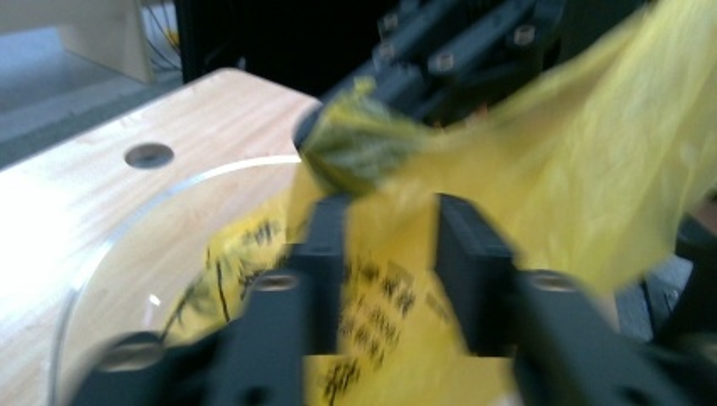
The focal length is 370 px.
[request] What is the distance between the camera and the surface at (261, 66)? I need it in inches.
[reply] Around 60.8 inches.
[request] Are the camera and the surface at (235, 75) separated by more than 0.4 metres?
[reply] yes
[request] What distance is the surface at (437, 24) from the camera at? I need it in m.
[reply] Looks like 0.144 metres.
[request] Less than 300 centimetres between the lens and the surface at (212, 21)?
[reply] yes
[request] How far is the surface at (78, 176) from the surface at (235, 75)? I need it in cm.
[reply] About 29.8 centimetres.
